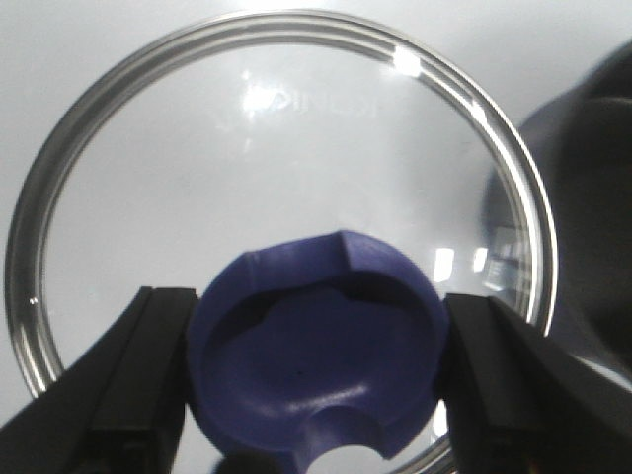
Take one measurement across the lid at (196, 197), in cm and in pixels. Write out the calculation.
True size ≈ 16.2 cm
Endpoints: (13, 220), (528, 156)
Size in the image = √((528 - 13)² + (220 - 156)²) = 519 px
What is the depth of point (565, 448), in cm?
7.5
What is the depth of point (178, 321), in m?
0.10
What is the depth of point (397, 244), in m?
0.29
